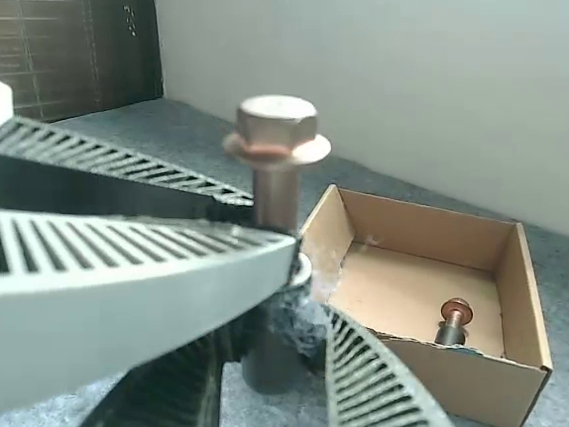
Length of the straight line joining the surface at (173, 76) and the surface at (108, 173)?
Options: 0.69 metres | 0.34 metres
Answer:
0.69 metres
Would you say the surface at (173, 76) sits under 0.31 metres away from the camera?
Options: No | Yes
Answer:
No
How far back from the lens is the surface at (48, 132)?
Options: 0.11 metres | 0.02 metres | 0.05 metres | 0.23 metres
Answer:
0.11 metres
How much is the distance from the surface at (137, 264) to the surface at (273, 251)? I need it in meters. No need to be exact.
Answer:
0.03 metres
Looking at this photo, would you say the surface at (40, 38) is nearer to the camera than the surface at (108, 173)?
Options: No | Yes
Answer:
No
